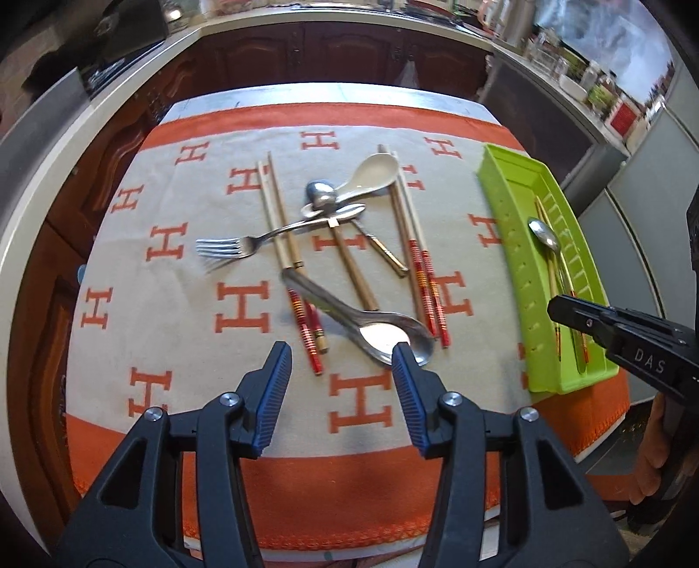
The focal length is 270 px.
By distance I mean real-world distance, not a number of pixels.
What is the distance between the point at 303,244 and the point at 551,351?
236mm

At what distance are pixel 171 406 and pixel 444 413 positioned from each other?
0.197m

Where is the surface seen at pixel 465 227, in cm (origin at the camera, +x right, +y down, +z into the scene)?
(13.2, -4.9, 26.5)

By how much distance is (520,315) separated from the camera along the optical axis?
0.218m

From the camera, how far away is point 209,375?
0.176 metres

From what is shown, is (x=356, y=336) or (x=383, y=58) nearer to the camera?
(x=356, y=336)

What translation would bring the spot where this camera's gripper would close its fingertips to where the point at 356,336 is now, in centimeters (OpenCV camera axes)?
(1.0, 1.2, 6.8)

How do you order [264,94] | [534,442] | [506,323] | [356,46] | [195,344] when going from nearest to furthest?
[534,442] → [195,344] → [506,323] → [264,94] → [356,46]

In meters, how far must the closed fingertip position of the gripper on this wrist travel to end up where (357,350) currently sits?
0.071

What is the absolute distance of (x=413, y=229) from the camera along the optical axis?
0.254 metres

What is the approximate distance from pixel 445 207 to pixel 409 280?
0.108 metres

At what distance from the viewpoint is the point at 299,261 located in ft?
0.732

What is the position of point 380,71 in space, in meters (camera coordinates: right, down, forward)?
(0.141, -0.756, 0.787)

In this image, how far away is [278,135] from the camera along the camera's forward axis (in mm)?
314

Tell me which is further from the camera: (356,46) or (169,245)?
(356,46)

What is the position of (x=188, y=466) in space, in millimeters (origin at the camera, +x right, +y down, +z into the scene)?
(-117, 146, 137)

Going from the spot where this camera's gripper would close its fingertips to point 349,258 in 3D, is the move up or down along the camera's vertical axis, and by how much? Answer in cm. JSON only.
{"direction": "up", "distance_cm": 4.8}

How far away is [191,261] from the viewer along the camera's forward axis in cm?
22.0

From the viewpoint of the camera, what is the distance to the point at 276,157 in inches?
11.50

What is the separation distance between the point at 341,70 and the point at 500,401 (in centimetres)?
104.3

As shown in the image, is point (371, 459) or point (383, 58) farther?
point (383, 58)

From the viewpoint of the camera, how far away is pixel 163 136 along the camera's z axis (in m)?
0.314

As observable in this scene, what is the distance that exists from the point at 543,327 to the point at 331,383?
0.599 ft

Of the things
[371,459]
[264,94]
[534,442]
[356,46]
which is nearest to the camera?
[534,442]

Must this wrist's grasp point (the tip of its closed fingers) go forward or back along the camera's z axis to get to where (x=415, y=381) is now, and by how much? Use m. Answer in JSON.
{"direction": "back", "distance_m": 0.043}

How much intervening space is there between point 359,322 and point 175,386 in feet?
0.509

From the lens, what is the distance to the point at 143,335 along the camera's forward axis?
0.182 metres
